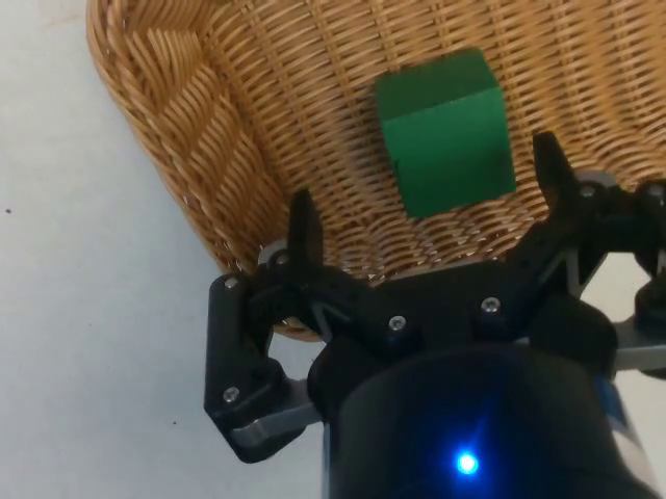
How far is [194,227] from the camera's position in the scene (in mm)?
284

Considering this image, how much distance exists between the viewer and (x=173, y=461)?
471 millimetres

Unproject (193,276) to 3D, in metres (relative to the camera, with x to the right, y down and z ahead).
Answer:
(-0.085, 0.009, 0.378)

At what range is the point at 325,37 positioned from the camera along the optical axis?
0.291m

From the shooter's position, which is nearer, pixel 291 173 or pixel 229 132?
pixel 229 132

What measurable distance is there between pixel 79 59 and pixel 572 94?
0.783 feet

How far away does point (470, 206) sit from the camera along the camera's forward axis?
1.063 ft

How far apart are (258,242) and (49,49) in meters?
0.135

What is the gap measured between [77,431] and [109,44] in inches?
12.25

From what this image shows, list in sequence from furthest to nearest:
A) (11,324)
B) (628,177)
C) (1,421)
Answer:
(1,421)
(11,324)
(628,177)

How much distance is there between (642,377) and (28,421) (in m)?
0.422

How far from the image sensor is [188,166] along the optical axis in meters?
0.273

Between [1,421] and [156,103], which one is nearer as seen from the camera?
[156,103]

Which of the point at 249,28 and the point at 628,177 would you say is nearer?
the point at 249,28

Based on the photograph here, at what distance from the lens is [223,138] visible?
0.297 m

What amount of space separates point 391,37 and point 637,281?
0.218m

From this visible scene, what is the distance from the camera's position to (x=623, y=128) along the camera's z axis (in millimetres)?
318

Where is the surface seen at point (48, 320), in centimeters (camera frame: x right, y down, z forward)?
(-17.8, 3.7, 39.6)

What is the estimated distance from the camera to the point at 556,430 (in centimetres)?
10.4

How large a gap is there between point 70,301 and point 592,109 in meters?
0.313

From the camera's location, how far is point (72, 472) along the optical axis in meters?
0.476

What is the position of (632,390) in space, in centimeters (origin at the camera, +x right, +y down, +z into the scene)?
(20.3, 8.9, 43.7)

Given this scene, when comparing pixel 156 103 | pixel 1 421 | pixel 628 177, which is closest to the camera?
pixel 156 103
